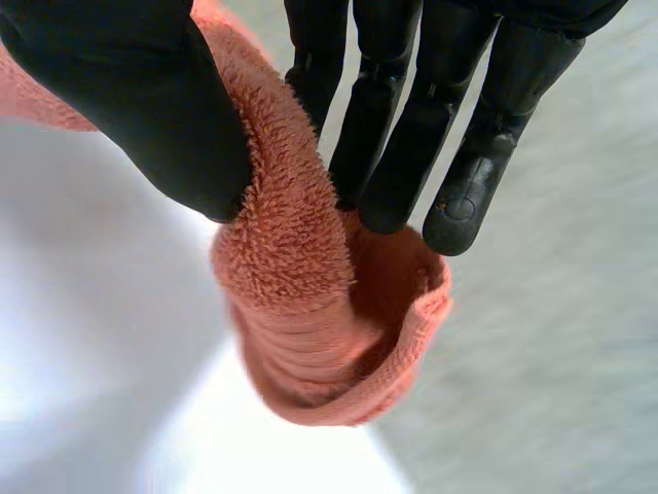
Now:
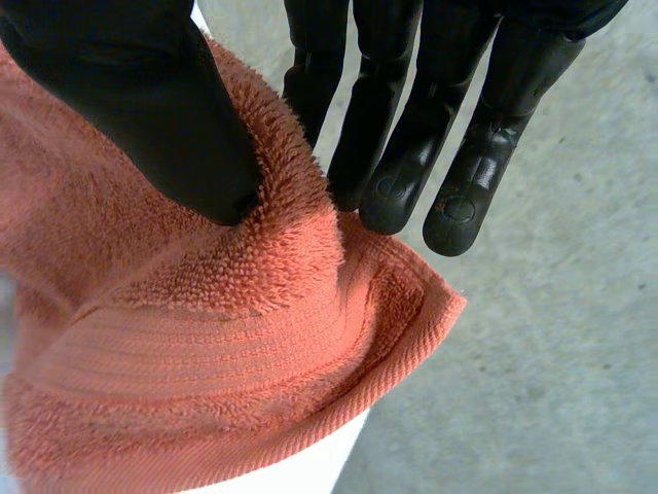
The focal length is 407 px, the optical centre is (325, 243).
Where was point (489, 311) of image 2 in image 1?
[584, 451]
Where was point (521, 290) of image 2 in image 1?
[616, 417]
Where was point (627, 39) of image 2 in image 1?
[633, 129]
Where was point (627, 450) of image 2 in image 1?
out of view
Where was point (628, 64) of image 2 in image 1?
[644, 150]
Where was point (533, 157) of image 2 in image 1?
[576, 257]
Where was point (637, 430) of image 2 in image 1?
out of view
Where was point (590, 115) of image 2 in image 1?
[624, 204]
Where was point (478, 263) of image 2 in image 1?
[551, 390]
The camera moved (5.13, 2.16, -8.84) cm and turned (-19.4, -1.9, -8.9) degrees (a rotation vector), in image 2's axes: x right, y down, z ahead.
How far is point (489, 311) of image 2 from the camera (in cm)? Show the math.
Match in image 1: (584, 451)
Lens distortion: small
With the camera's turn undone = (584, 451) rotated by (19.4, 1.9, 8.9) degrees = (550, 334)
Parallax in x = 550 - 489 = 61 px
Pixels from centre = 550 - 325 = 225 px
Depth = (focal length * move right - pixels from centre * move ahead) / parallax = (407 * 5.13 - 225 * (-8.84)) / 61 = (2087.91 - (-1989)) / 61 = 4076.91 / 61 = 66.8 cm
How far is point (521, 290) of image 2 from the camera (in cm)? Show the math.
Match in image 1: (616, 417)
Lens distortion: small
With the camera's turn undone = (616, 417) rotated by (19.4, 1.9, 8.9) degrees = (589, 312)
Parallax in x = 589 - 521 = 68 px
Pixels from centre = 589 - 325 = 264 px
Depth = (focal length * move right - pixels from centre * move ahead) / parallax = (407 * 5.13 - 264 * (-8.84)) / 68 = (2087.91 - (-2333.76)) / 68 = 4421.67 / 68 = 65.0 cm
